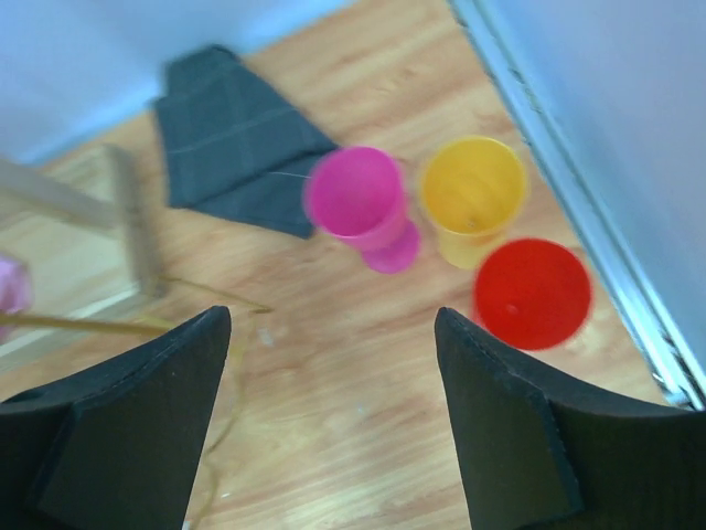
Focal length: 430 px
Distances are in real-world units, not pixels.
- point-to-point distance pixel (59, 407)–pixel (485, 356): 8.3 cm.
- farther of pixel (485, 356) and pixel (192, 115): Pixel (192, 115).
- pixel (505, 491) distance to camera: 8.6 cm.
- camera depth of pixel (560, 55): 46.0 cm.
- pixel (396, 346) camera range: 48.8 cm.
